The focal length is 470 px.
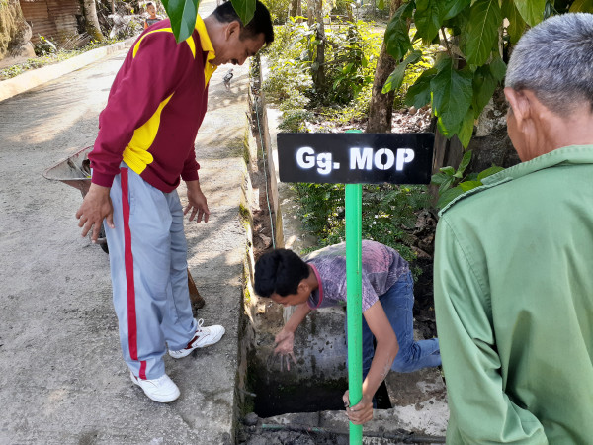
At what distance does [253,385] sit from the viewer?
119 inches

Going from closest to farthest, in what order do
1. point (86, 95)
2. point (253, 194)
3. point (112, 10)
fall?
1. point (253, 194)
2. point (86, 95)
3. point (112, 10)

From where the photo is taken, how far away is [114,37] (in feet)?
57.5

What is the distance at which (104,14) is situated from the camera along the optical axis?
19484 mm

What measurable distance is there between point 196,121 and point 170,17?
3.53 feet

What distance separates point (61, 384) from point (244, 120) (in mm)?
5046

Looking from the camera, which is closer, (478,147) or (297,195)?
(478,147)

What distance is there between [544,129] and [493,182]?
6.1 inches

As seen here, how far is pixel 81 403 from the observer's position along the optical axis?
2.39m

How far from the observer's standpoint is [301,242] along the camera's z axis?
3.71 m

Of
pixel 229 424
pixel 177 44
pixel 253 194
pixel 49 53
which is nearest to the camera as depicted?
pixel 177 44

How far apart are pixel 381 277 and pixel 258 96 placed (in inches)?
326

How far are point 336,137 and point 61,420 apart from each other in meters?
1.93

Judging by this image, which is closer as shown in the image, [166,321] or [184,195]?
[166,321]

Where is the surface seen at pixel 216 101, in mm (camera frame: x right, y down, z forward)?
(-1381, -2102, 8219)

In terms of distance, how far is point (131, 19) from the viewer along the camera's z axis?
19.5m

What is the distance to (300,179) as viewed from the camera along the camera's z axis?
159 centimetres

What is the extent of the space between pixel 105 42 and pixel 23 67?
608 centimetres

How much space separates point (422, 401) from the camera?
254cm

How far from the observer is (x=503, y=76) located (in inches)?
87.7

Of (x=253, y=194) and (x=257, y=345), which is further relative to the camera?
(x=253, y=194)

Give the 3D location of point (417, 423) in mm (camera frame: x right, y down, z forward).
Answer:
(617, 1025, 2412)

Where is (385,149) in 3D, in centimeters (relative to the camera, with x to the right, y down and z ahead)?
(28, -23, 150)
